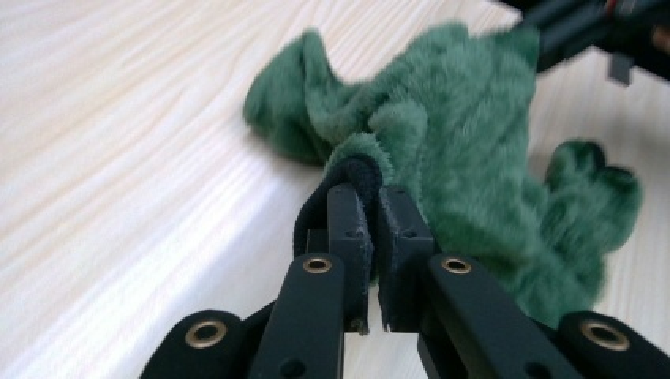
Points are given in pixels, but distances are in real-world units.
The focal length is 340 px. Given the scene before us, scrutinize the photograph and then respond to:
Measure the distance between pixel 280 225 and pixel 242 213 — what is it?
0.023m

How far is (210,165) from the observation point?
0.699 ft

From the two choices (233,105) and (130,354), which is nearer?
(130,354)

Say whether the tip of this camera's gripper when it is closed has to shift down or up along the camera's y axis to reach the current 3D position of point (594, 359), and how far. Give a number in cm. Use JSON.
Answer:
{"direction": "down", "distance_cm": 1.8}

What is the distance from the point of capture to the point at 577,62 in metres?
0.335

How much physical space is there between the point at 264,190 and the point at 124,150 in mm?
90

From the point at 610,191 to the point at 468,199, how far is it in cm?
13.3

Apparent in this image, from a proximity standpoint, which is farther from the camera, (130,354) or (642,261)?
(642,261)

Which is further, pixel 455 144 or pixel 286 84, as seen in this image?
pixel 286 84

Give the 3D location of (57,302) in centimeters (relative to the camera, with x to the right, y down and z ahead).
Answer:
(-13.3, 5.4, 16.3)

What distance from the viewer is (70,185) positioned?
19.3cm

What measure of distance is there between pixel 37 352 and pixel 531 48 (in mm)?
269

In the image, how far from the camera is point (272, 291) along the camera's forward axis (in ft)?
0.594

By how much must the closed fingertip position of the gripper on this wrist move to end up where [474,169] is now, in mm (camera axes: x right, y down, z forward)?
(53, -16, 39)

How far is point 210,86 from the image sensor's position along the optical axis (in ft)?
0.806

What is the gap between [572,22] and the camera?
0.170 metres

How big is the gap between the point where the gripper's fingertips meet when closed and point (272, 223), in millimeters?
99

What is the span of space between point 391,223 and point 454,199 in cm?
7.5

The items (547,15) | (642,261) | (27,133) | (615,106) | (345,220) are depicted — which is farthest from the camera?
(615,106)

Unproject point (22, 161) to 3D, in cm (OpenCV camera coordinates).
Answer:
(-17.9, -1.6, 19.5)

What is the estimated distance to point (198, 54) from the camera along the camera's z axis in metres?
0.260

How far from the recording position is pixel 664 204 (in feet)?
0.848

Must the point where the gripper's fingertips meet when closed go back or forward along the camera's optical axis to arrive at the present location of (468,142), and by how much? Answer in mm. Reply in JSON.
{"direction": "forward", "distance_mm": 38}

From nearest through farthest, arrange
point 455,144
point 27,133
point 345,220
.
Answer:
1. point 345,220
2. point 455,144
3. point 27,133

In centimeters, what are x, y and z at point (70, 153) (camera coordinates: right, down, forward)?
(-15.8, -2.1, 20.2)

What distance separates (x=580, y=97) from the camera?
30.8cm

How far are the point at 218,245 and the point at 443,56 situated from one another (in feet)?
0.485
